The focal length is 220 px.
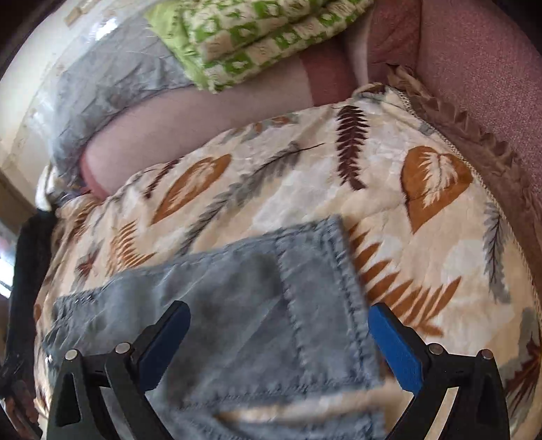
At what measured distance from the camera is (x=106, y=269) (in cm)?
30.4

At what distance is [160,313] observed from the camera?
19.7 centimetres

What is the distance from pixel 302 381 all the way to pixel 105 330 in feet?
0.889

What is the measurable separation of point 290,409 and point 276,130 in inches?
15.99

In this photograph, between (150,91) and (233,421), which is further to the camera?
(150,91)

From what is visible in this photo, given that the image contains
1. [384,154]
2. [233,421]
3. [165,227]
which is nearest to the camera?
[233,421]

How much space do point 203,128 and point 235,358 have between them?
43.4cm

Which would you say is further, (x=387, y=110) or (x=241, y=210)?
(x=387, y=110)

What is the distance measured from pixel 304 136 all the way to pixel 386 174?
5.75 inches

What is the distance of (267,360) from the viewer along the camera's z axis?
152 mm

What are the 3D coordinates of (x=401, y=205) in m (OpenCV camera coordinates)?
(0.143, -0.019, 0.204)

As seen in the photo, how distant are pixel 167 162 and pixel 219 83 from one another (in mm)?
235

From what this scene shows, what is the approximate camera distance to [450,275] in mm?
147

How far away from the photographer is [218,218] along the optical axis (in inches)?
10.52

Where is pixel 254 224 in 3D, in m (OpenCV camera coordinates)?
(-0.019, 0.005, 0.246)

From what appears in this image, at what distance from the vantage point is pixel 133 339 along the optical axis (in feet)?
0.615

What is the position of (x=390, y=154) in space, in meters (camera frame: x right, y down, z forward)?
(0.161, -0.094, 0.252)

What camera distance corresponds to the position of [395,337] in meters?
0.069

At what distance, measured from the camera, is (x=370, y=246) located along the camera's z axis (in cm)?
19.2

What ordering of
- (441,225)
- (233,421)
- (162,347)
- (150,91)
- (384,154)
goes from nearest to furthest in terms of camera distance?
(162,347) < (233,421) < (441,225) < (384,154) < (150,91)

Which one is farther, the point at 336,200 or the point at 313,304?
the point at 336,200

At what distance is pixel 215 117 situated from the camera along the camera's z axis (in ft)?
1.340

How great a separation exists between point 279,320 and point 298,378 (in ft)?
0.180
